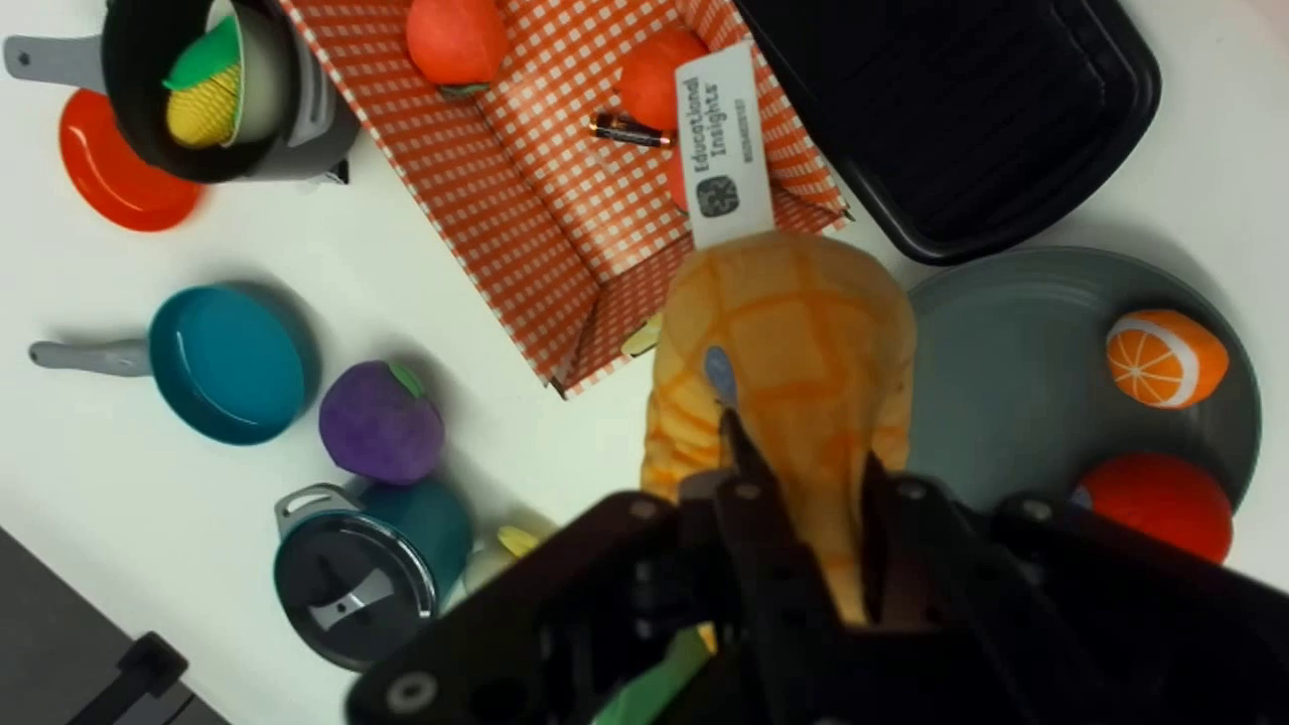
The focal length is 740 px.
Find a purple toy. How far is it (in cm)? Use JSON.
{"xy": [383, 423], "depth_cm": 46.5}
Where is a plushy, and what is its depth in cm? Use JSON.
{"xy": [785, 311], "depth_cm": 16.4}
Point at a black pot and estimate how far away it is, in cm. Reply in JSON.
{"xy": [139, 101], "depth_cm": 40.6}
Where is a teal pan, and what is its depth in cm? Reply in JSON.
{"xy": [233, 368], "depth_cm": 52.4}
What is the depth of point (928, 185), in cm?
43.3
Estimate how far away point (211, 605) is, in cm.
60.7
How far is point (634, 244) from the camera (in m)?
0.463
